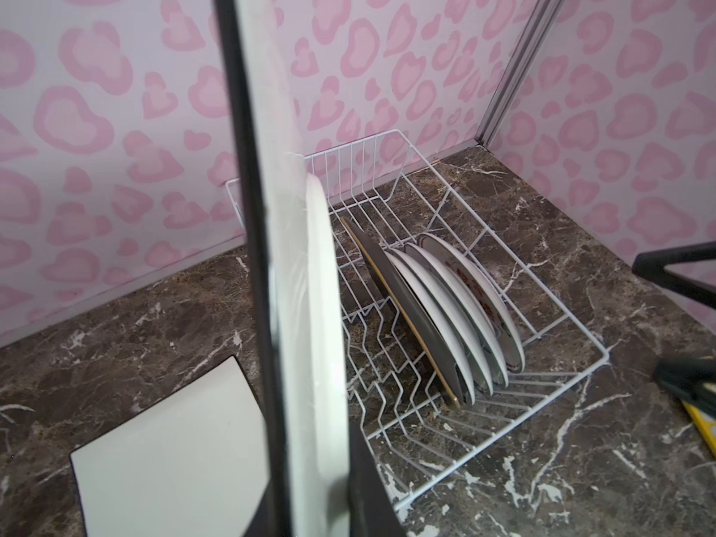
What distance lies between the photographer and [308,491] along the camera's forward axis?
6.0 centimetres

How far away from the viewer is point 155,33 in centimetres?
30.0

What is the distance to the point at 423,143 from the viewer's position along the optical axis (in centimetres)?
71.4

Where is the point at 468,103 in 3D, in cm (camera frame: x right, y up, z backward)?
(24.2, 34.7, -70.8)

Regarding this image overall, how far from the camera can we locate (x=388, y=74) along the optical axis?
52.2cm

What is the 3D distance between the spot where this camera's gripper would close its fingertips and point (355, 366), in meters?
0.357

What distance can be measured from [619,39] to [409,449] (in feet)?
2.366

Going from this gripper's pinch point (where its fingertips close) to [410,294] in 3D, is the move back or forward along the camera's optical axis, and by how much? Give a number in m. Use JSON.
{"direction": "forward", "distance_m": 0.204}

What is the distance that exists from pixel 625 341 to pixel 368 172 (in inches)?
20.60

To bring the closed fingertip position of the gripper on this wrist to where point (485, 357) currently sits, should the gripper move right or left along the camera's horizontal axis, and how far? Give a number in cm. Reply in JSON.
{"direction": "right", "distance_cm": 13.9}

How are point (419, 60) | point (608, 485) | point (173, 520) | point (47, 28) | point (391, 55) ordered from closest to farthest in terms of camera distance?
1. point (47, 28)
2. point (173, 520)
3. point (608, 485)
4. point (391, 55)
5. point (419, 60)

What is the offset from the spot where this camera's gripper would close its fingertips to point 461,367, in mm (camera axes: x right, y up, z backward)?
(108, -37, -206)

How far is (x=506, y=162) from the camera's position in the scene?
2.689ft

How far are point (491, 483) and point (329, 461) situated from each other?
429 millimetres

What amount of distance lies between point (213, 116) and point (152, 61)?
0.088 metres

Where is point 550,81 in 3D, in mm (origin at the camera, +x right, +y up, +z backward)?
(393, 362, -675)

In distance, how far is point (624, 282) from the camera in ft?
1.970

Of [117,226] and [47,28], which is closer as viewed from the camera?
[47,28]

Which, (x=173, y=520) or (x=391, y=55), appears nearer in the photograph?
(x=173, y=520)

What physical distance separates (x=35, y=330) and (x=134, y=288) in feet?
0.474

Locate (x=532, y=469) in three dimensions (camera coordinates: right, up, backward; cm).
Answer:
(21.9, -24.0, -41.5)

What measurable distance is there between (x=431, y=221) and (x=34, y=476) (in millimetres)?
670

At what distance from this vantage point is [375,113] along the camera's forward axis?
0.564 metres

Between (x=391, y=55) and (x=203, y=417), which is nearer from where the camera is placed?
(x=203, y=417)

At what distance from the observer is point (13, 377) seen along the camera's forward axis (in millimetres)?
370

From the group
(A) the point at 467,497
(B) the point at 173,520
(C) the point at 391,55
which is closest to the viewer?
(B) the point at 173,520

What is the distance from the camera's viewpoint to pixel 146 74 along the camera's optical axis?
0.318 m
